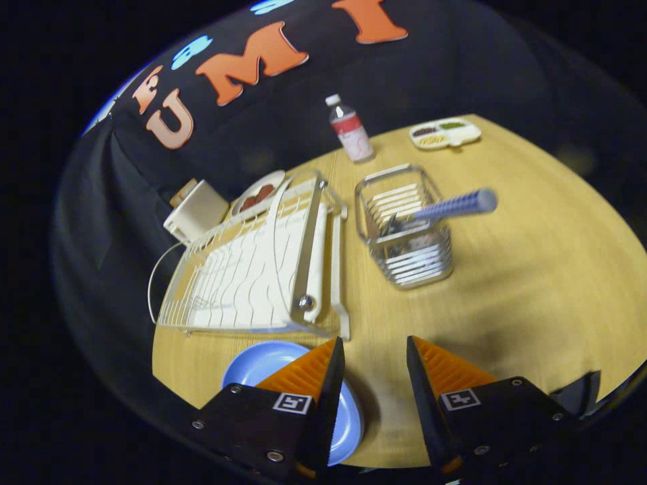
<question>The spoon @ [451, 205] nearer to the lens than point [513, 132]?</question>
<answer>yes</answer>
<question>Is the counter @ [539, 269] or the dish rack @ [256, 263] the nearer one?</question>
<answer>Closer: the counter</answer>
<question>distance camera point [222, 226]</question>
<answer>I'd say 17.0 inches.</answer>
